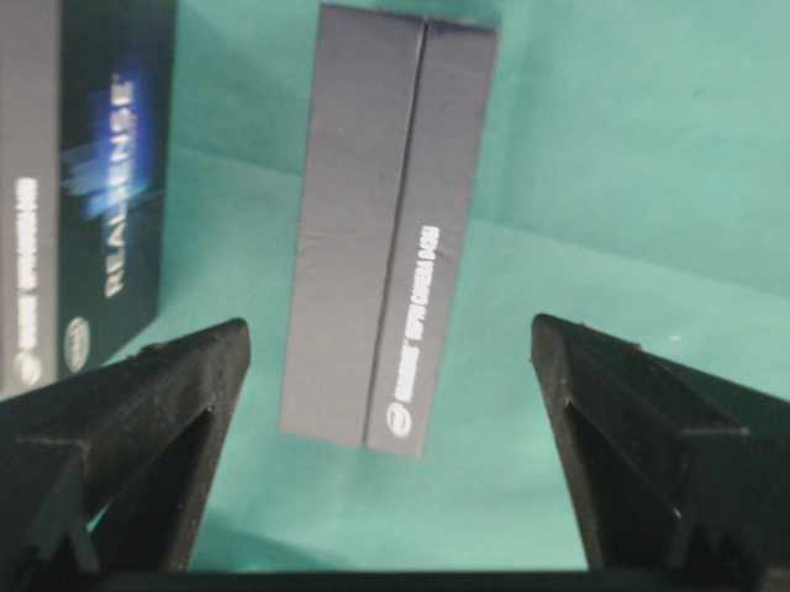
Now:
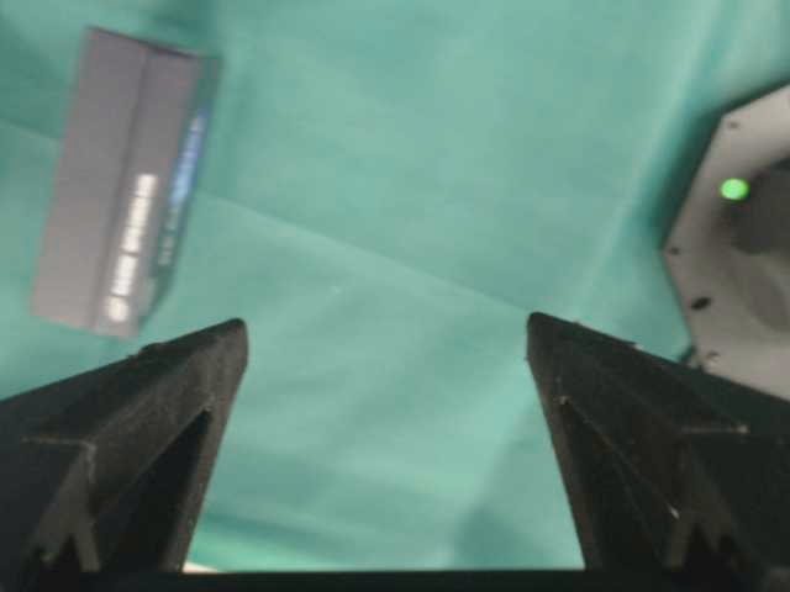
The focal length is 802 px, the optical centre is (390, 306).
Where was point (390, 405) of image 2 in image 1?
hidden
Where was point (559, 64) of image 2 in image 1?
out of view
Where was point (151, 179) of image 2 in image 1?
[435, 233]
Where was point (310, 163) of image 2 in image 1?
[633, 162]
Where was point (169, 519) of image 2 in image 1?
on the gripper
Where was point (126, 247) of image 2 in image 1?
[406, 333]
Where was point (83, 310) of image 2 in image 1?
[350, 424]
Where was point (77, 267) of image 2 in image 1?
[337, 366]
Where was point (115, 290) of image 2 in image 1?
[394, 393]
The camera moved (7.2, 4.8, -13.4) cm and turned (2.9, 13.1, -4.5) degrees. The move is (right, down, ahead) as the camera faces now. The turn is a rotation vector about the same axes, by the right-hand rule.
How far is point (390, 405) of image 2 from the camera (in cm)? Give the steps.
In image 1: hidden, so can't triangulate
Depth by eye ≈ 51.8 cm
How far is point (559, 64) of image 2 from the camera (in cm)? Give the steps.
In image 1: out of view, so can't triangulate
Depth by eye ≈ 46.4 cm
